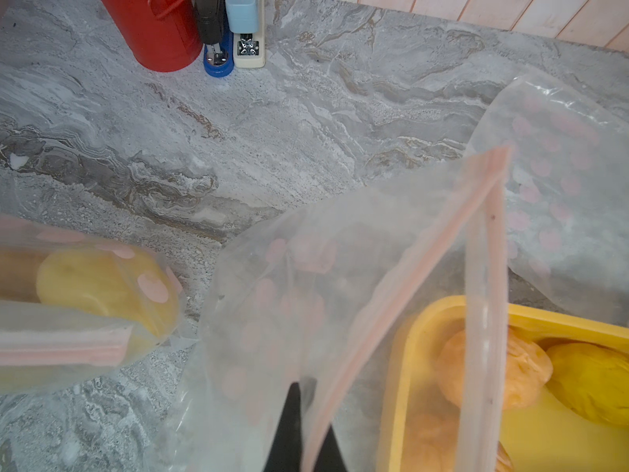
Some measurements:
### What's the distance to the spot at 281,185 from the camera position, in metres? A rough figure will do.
0.30 metres

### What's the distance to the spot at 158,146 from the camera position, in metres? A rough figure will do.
0.30 metres

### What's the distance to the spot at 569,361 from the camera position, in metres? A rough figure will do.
0.23 metres

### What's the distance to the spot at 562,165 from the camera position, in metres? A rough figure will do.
0.33 metres

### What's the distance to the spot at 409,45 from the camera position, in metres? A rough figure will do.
0.36 metres

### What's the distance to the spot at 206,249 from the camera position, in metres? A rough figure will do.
0.27 metres

